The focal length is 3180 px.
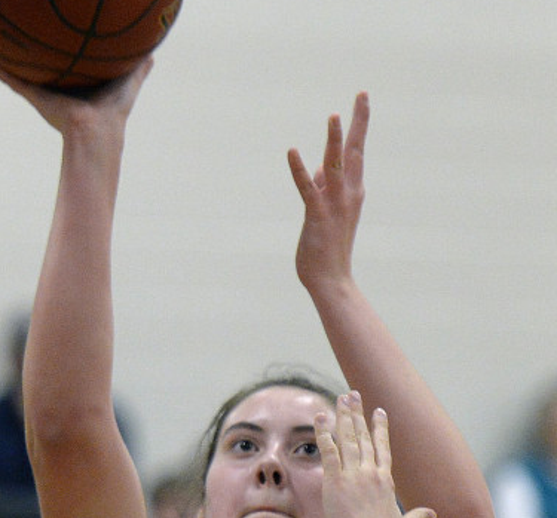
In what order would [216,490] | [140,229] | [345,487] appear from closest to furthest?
[345,487]
[216,490]
[140,229]

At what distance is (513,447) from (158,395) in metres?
1.91

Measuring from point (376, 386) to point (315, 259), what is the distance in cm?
31

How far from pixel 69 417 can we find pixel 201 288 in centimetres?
1082

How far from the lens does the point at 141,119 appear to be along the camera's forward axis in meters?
15.1

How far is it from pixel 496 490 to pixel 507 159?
2061 mm

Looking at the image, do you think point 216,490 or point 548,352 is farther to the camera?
point 548,352

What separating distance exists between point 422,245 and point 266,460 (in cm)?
1069

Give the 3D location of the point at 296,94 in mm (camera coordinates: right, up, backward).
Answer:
(87, 807, -15579)

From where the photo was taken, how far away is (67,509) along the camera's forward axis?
448 centimetres

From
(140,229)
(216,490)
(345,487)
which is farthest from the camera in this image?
(140,229)

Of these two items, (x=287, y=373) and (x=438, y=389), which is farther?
(x=438, y=389)

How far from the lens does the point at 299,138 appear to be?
15450mm

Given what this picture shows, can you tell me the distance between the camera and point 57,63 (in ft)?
15.8

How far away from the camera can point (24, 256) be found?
1454 centimetres

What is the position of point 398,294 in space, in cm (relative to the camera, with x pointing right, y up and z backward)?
(59, -18, -1570)

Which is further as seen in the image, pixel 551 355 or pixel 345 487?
pixel 551 355

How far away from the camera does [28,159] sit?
575 inches

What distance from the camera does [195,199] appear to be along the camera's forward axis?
49.9 ft

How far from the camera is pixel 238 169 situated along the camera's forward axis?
15.3 metres

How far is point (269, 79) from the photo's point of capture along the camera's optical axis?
612 inches

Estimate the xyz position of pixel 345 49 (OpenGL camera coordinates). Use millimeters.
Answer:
(332, 1040, -15798)

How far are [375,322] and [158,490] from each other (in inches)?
287
